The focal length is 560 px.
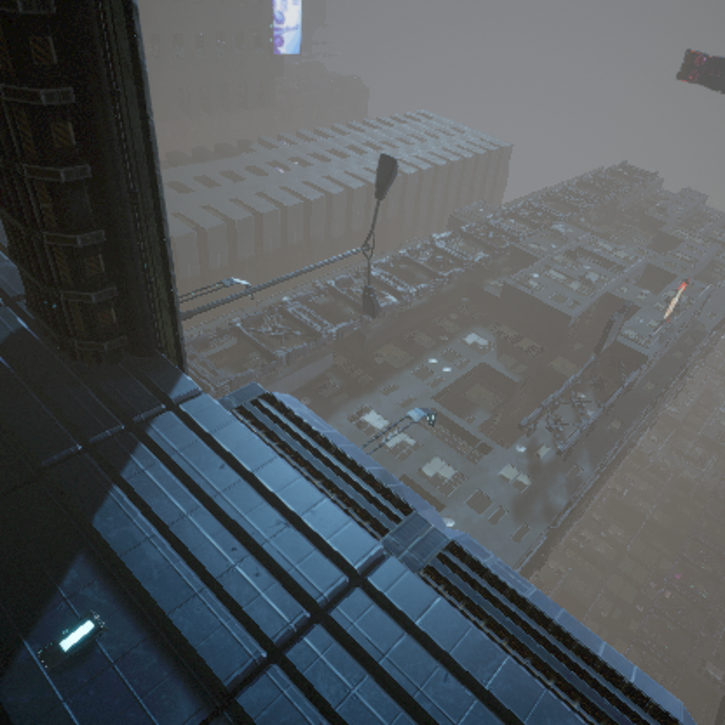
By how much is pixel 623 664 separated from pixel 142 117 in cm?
1360

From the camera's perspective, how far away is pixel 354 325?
1456 inches

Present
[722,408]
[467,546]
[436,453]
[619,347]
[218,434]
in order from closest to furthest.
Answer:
[467,546]
[218,434]
[436,453]
[619,347]
[722,408]

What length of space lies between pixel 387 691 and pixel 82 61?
11748 millimetres

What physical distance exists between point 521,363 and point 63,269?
32.6 m

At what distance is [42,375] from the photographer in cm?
1355

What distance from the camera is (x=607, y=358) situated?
127ft

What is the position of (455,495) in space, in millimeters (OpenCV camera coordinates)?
(5139, 7225, 29631)

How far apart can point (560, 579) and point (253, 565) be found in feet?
170

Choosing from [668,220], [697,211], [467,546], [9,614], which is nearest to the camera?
[9,614]

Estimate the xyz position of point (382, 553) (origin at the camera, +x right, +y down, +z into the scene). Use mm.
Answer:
(423, 3676, 10631)

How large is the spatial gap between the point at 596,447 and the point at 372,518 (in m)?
26.1

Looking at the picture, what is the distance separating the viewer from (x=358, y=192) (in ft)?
202

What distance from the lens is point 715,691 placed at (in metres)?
44.6

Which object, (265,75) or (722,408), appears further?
(265,75)

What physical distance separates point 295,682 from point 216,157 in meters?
62.4

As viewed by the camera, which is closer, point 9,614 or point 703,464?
point 9,614

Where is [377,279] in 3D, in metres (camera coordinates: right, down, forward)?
(1.27, -6.10, 41.53)

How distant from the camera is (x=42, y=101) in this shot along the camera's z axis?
1014 cm

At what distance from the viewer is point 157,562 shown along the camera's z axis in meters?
10.1

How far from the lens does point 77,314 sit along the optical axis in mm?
12977

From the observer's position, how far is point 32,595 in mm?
9727

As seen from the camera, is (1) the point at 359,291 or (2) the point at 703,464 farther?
(2) the point at 703,464
